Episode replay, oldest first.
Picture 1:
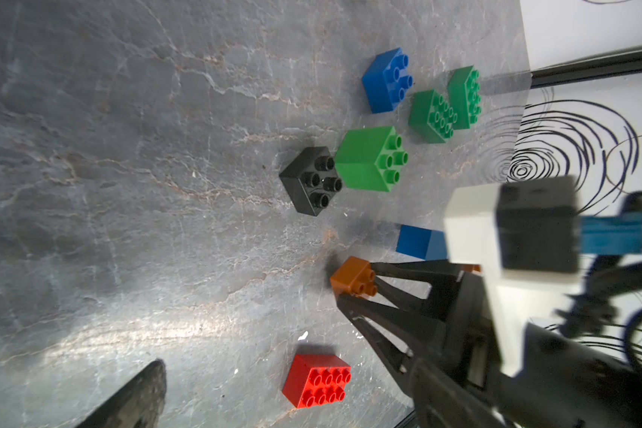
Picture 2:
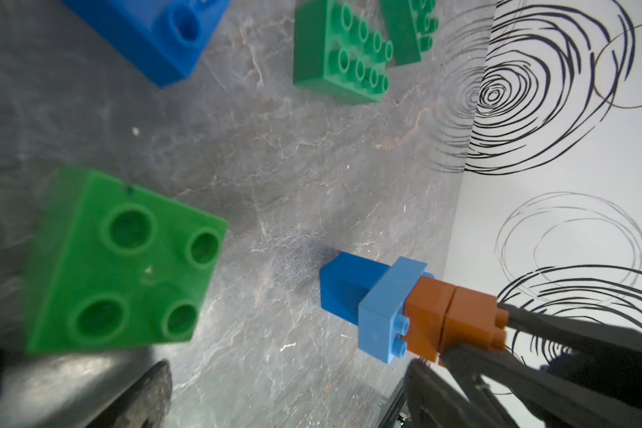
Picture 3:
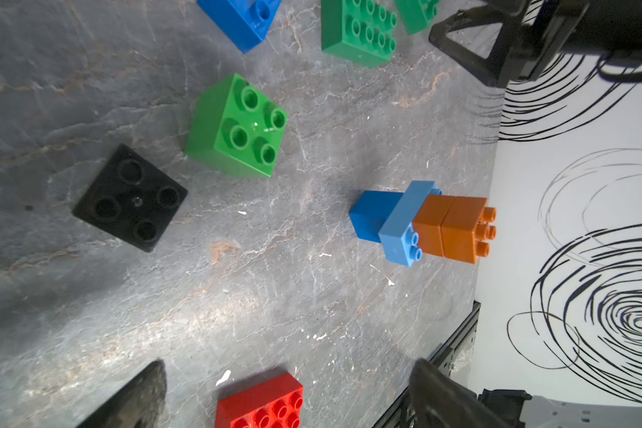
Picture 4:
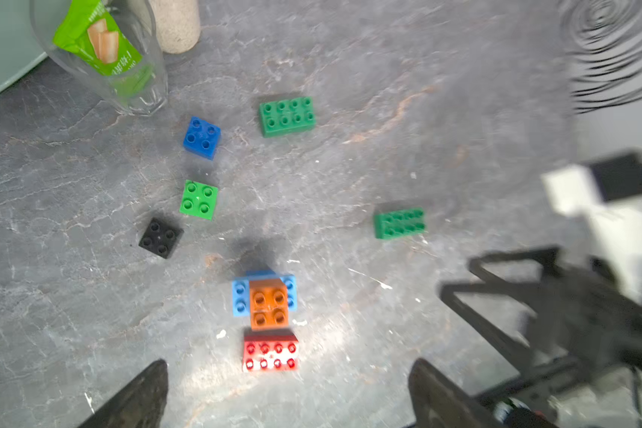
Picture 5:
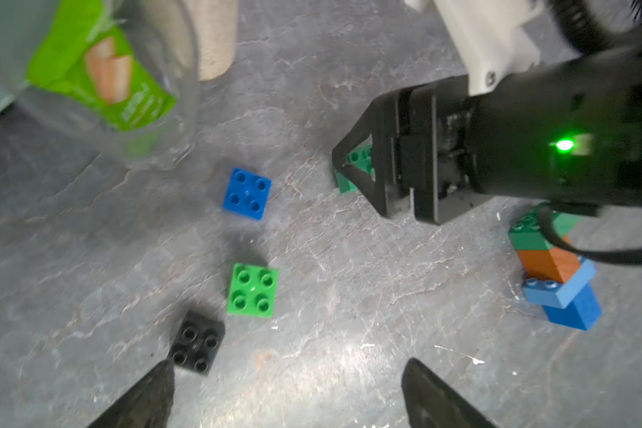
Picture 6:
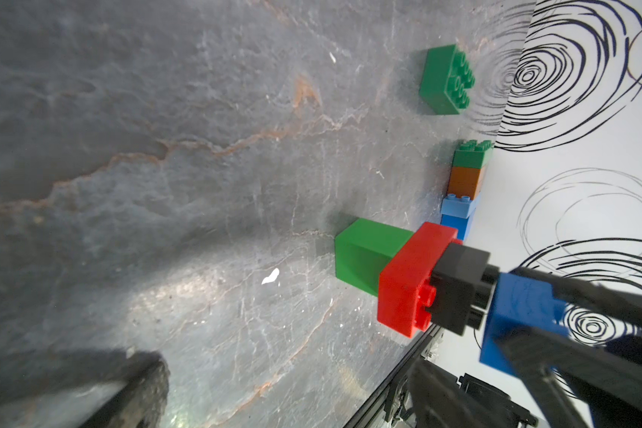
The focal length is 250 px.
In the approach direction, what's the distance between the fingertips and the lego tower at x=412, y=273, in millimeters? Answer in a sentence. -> The lego tower at x=412, y=273 lies ahead of the gripper tips, along the gripper axis, by 42 mm.
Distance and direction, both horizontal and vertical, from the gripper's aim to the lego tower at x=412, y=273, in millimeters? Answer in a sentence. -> The sideways and vertical offset from the gripper's axis to the lego tower at x=412, y=273 is 64 mm to the right and 12 mm up.
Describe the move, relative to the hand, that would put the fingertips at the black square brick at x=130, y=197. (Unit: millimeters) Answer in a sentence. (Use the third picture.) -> Seen from the gripper's frame, the fingertips reach the black square brick at x=130, y=197 by moving 64 mm to the left, 52 mm up and 35 mm forward.
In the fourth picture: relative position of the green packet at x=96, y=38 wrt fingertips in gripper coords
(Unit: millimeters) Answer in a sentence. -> Relative to the jaws and in their own frame, the green packet at x=96, y=38 is 159 mm to the left, 126 mm up and 194 mm forward.
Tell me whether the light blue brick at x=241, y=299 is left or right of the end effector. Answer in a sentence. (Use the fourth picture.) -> Measured against the claw, the light blue brick at x=241, y=299 lies left.
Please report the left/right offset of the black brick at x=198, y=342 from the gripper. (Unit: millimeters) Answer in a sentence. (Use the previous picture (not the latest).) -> The lateral move that lines the hand up with the black brick at x=198, y=342 is 64 mm to the left.
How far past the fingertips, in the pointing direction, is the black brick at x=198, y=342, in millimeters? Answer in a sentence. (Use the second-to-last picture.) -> Counting only the direction the gripper points, the black brick at x=198, y=342 is ahead of the jaw tips by 65 mm.
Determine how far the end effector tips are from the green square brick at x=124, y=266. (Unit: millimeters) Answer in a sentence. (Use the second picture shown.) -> The distance from the fingertips to the green square brick at x=124, y=266 is 70 mm.
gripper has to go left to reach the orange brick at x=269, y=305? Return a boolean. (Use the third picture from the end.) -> true
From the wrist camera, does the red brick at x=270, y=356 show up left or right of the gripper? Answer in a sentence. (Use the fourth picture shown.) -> Measured against the claw, the red brick at x=270, y=356 lies left.
